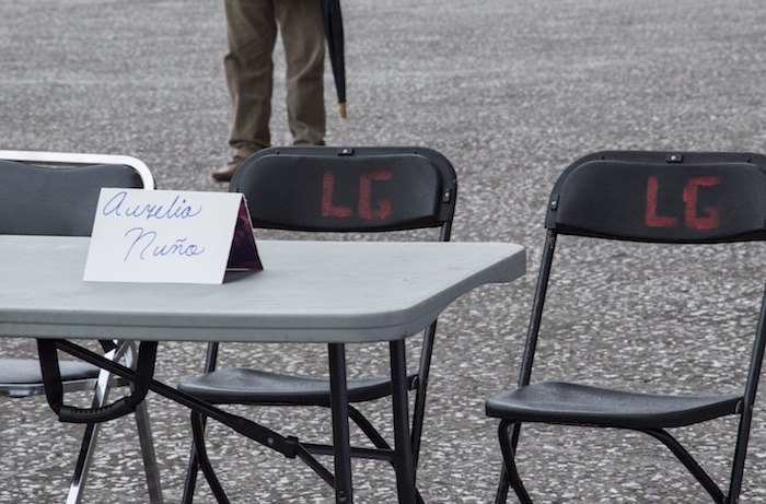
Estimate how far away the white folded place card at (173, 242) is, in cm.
441.6
